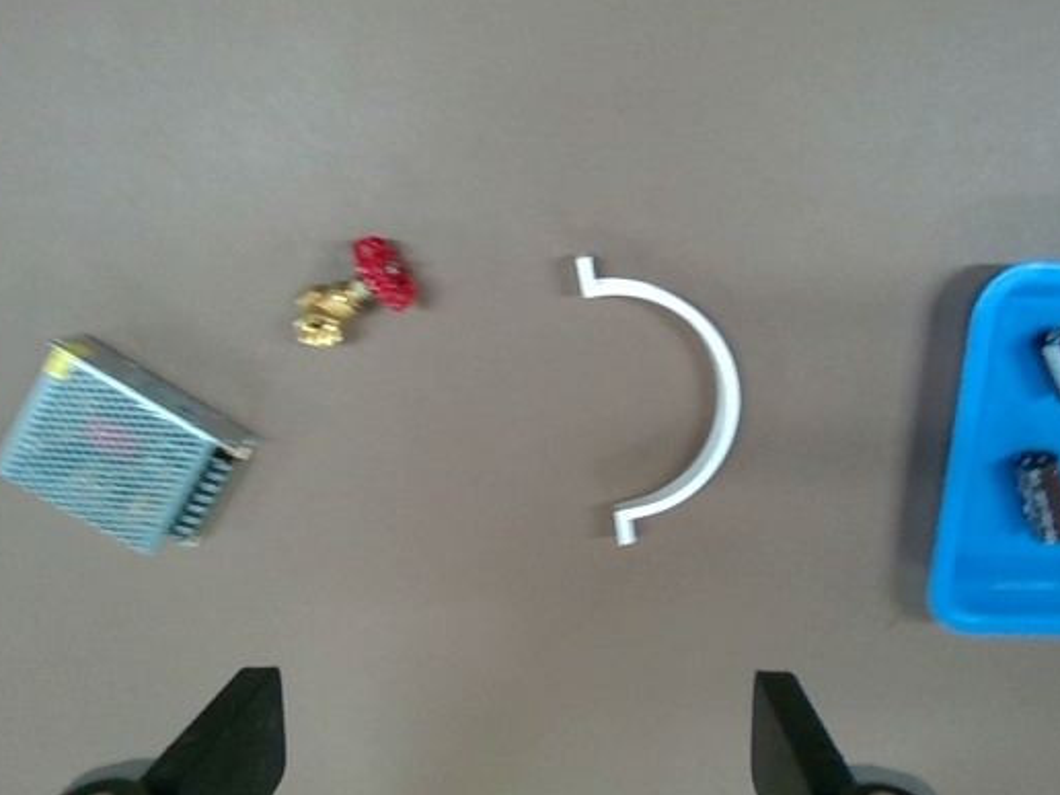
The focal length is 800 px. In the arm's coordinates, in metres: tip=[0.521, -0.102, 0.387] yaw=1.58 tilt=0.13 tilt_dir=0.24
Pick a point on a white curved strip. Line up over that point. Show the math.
White curved strip: at (699, 471)
Going straight down, the gripper lands at: (534, 380)
Gap right in the image ~ 0.109 m
Gap up in the image ~ -0.061 m
Image right, in the arm's axes = (cos(yaw), sin(yaw)) = (cos(1.58), sin(1.58)) = (-0.009, 1.000)
Image up, in the arm's axes = (-sin(yaw), cos(yaw)) = (-1.000, -0.009)
Move = gap right * image right + gap up * image up = 0.109 * (-0.009, 1.000) + (-0.061) * (-1.000, -0.009) = (0.060, 0.110) m
Goal = tip + move = (0.521, -0.102) + (0.060, 0.110) = (0.581, 0.008) m
Length of the move = sqrt(0.060**2 + 0.110**2) = 0.125 m
Already lined up (within 0.02 m)? 0.125 >= 0.02, so no
